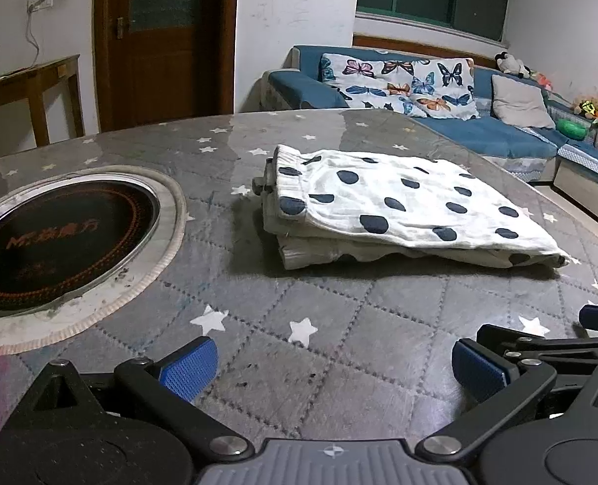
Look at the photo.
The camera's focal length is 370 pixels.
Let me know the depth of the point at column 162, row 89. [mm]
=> 2193 millimetres
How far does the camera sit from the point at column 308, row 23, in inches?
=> 80.1 inches
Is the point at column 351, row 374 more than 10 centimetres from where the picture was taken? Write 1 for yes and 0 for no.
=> 1
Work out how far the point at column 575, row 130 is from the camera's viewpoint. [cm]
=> 216.7 centimetres
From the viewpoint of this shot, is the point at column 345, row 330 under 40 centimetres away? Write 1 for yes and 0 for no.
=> 1
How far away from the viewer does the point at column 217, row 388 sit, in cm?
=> 18.5 centimetres
